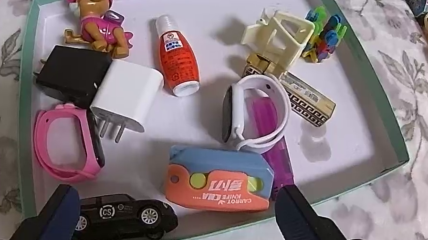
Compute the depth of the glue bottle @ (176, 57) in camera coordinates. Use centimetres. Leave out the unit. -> 22.6
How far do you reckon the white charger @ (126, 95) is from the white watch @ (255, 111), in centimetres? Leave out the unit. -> 10.1
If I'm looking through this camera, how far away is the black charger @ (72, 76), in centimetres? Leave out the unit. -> 21.0
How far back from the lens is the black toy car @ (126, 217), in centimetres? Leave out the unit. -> 16.8
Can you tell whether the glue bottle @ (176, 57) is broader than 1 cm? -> Yes
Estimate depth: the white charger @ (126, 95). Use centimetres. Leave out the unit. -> 20.5
